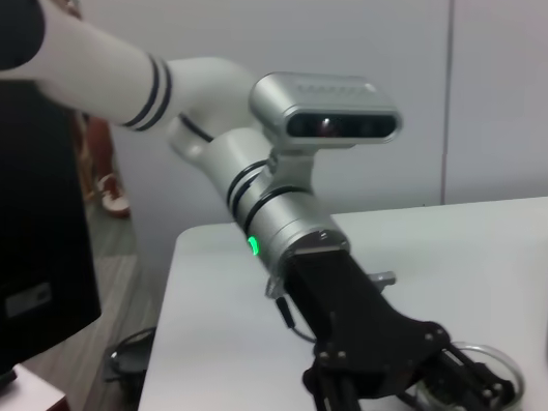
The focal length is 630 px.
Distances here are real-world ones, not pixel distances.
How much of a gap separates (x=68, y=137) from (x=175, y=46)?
0.15 meters

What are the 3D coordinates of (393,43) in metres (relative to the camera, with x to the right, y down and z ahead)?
(0.132, -0.180, 0.695)

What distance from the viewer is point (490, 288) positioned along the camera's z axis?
59.7cm

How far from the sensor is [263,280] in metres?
0.65

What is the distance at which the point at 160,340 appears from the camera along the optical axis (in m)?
0.58

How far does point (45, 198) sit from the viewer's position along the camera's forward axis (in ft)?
2.18

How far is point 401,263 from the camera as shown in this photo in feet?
2.12

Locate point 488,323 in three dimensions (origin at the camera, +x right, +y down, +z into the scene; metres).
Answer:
(0.191, 0.105, 0.554)

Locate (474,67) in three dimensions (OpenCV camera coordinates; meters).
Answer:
(0.228, -0.156, 0.708)

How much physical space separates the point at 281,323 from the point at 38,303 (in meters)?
0.31

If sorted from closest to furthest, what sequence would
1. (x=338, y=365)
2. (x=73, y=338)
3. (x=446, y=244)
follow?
(x=338, y=365)
(x=446, y=244)
(x=73, y=338)

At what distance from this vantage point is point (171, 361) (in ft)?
1.83

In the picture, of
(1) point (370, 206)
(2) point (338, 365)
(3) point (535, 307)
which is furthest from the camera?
(1) point (370, 206)

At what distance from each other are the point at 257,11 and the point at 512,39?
282mm

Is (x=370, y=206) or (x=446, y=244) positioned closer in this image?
(x=446, y=244)

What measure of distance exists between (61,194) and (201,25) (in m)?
0.23

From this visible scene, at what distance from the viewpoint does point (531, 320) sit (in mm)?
551

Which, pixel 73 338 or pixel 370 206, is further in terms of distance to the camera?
pixel 73 338

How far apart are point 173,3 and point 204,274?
0.953ft

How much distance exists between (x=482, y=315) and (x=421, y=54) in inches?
11.91

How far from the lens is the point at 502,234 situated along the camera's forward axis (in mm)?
674

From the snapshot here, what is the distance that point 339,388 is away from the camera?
1.123 ft
